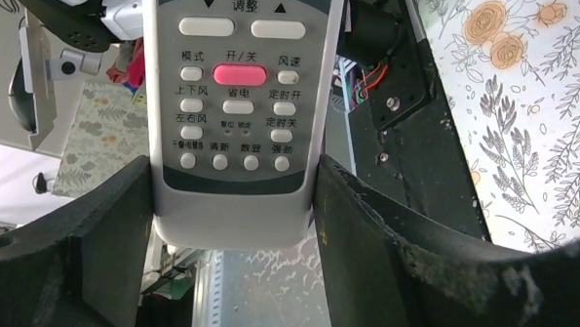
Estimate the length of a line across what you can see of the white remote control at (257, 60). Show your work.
Actual span ≈ 5.1 cm
Edge pixels: (146, 60), (333, 60)
Span in pixels = 333 − 146 = 187 px
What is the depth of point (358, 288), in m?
0.09
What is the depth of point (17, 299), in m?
0.06
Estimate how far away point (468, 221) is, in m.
0.32
